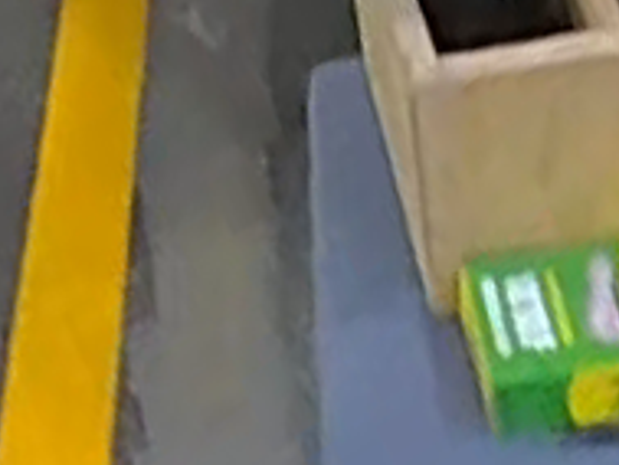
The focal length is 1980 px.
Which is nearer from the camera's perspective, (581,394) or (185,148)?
(581,394)

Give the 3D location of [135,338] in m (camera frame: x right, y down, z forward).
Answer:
(-0.171, 0.105, 1.960)

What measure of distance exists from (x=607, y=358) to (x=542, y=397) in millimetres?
31

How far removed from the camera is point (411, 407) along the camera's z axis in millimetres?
825

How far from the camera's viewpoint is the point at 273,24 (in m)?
2.31

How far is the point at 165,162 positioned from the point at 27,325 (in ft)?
0.86

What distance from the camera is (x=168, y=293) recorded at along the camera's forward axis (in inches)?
78.56

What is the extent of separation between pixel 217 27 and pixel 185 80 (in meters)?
0.11

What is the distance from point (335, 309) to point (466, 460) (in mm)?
109

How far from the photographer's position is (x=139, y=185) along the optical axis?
212.2cm

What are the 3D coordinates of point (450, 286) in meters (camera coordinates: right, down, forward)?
(0.060, 0.023, 0.848)

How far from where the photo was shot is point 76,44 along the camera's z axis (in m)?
2.35

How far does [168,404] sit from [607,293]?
1.09 metres

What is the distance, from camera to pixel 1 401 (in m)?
1.92

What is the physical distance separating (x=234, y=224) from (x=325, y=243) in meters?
1.13

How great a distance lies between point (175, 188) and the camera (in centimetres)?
210.3

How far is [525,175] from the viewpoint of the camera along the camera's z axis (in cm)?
82.3

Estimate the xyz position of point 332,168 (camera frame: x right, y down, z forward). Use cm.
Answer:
(1.1, -3.1, 94.9)

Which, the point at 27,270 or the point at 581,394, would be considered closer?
the point at 581,394

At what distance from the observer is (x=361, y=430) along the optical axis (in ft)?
2.65
